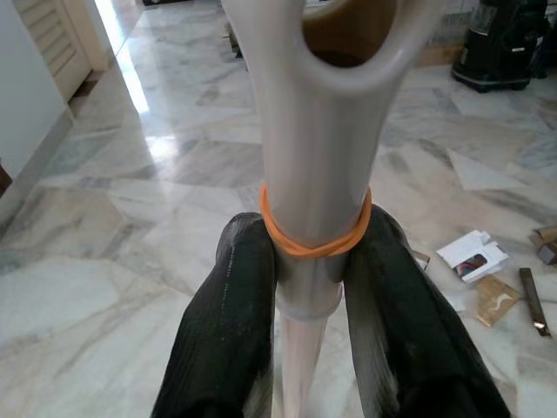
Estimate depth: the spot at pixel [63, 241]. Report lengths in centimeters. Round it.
The spot at pixel [63, 241] is at a depth of 116 cm.

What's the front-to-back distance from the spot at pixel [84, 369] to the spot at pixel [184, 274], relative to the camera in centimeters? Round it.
How much farther the spot at pixel [184, 274] is than the spot at pixel [84, 369] from the camera: 18 cm.

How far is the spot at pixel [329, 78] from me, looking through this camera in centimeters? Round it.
The photo places the spot at pixel [329, 78] at a depth of 7 cm.

